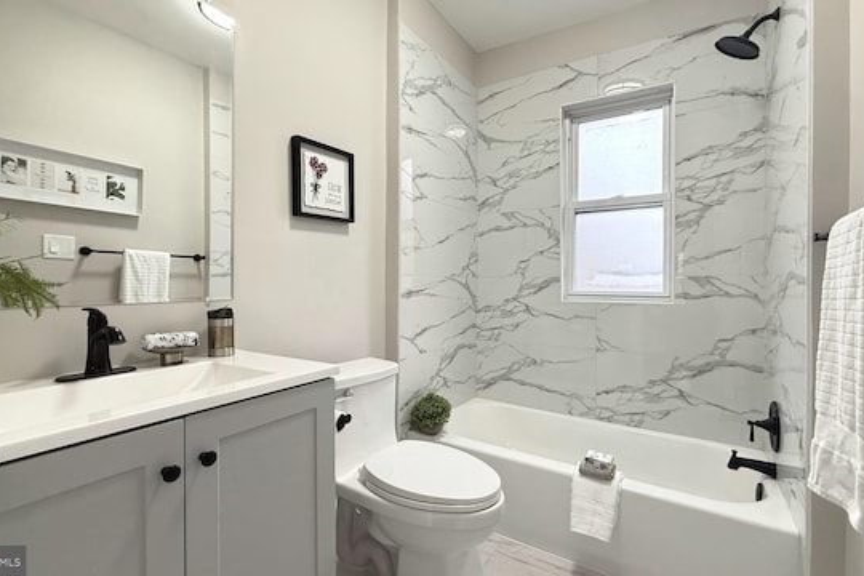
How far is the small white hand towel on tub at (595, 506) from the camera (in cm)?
168.8
